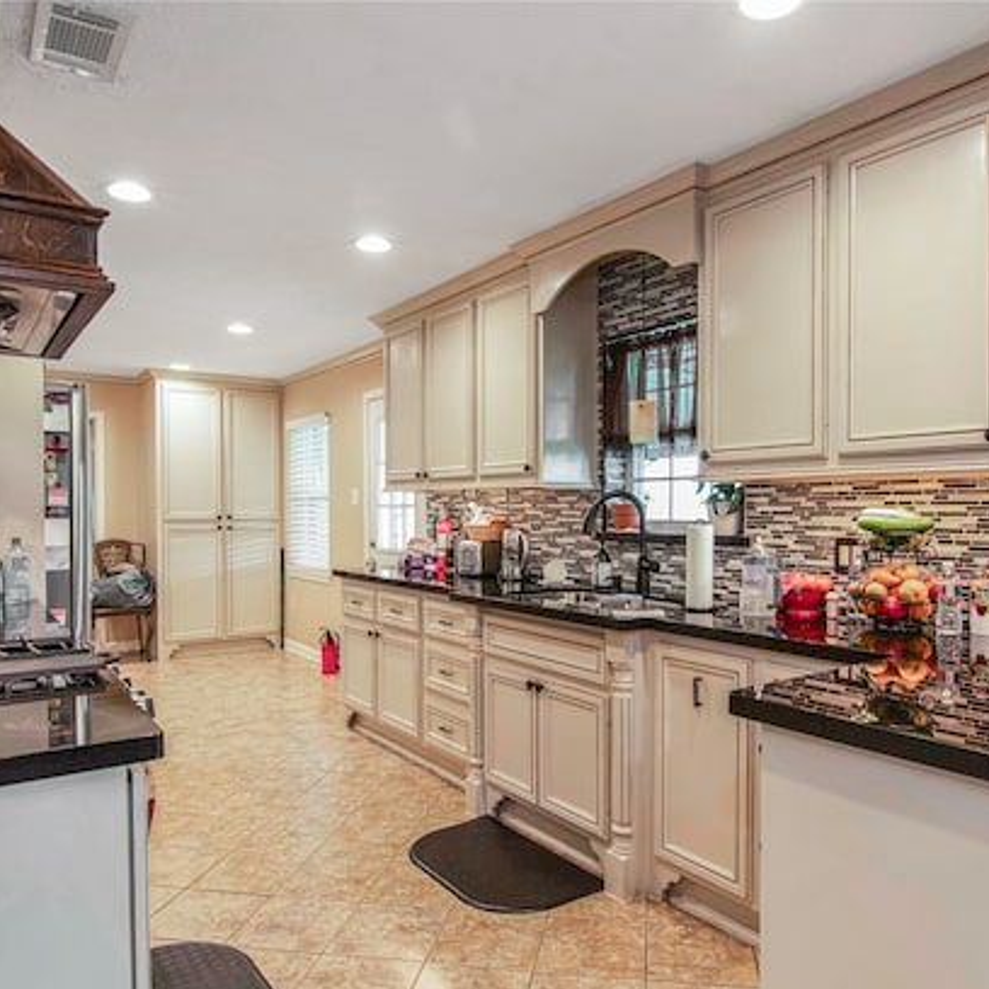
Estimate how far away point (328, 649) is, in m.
6.020
